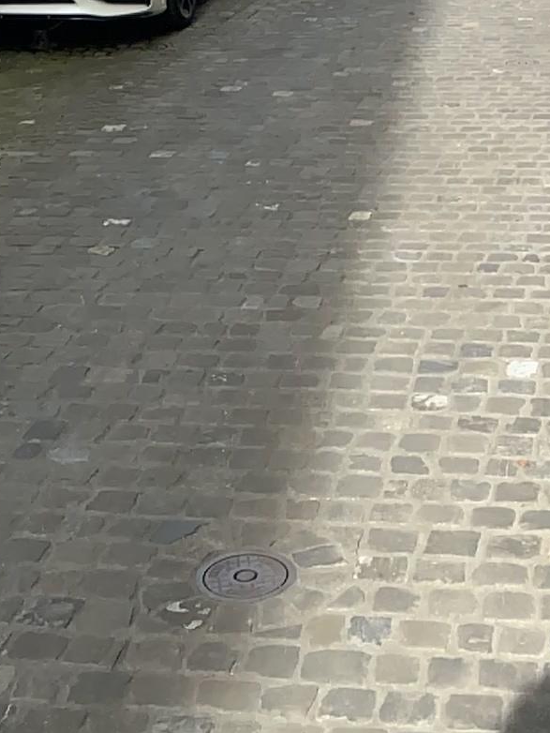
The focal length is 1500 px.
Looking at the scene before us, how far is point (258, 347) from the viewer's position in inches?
151

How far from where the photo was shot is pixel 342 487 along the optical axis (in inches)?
125

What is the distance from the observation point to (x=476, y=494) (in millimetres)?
3110

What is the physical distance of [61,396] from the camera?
144 inches

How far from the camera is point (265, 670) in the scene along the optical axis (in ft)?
8.57

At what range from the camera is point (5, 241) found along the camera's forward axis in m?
4.67

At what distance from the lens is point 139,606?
281 centimetres
